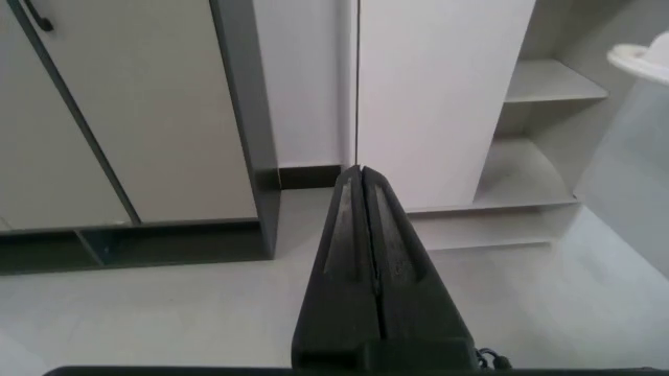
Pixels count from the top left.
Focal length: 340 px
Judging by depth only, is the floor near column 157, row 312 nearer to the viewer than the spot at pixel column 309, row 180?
yep
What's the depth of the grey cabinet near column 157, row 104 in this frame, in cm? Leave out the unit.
50.7
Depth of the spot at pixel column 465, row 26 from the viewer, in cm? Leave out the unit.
45.9
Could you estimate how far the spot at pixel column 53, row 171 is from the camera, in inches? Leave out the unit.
22.8
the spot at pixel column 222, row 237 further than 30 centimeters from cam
yep
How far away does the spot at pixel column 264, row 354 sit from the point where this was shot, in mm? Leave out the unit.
613
